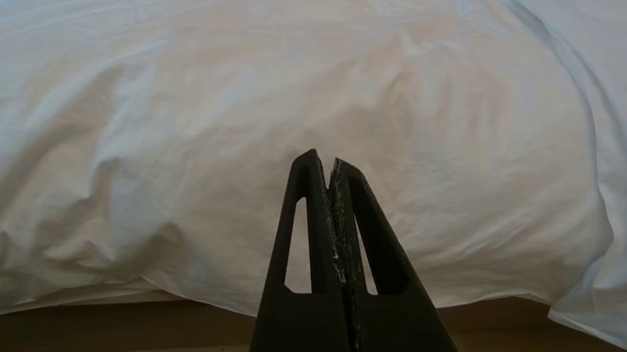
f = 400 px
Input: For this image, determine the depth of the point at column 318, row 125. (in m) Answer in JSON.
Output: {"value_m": 0.371}
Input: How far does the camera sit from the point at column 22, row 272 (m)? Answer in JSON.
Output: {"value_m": 0.403}
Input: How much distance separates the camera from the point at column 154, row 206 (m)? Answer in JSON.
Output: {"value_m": 0.364}
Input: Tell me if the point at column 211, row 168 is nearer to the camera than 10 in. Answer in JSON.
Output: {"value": false}
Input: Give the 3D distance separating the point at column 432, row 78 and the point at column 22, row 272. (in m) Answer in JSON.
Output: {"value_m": 0.461}
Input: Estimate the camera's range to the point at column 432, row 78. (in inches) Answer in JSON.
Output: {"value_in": 16.1}
